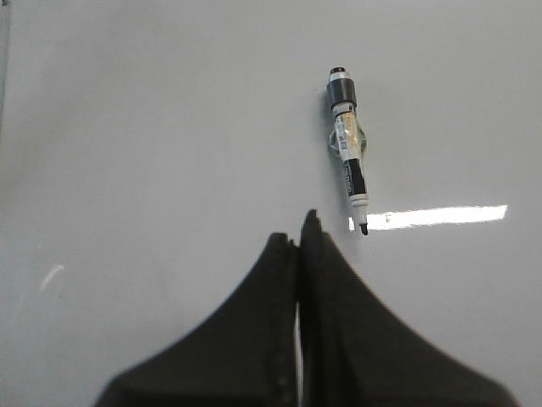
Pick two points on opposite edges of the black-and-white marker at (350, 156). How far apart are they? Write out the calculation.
Actual size ≈ 13.4 cm
Endpoints: (337, 68), (363, 234)
Apparent size = √((363 - 337)² + (234 - 68)²) = 168 px
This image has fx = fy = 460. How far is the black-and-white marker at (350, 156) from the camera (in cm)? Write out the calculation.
Depth = focal length × actual size / apparent size = 460 × 13.4 / 168 = 36.7 cm
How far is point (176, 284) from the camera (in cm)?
36.5
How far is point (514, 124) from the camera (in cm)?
38.0
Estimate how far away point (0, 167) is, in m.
0.39
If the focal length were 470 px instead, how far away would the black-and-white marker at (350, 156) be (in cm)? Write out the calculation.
Depth = focal length × actual size / apparent size = 470 × 13.4 / 168 = 37.5 cm
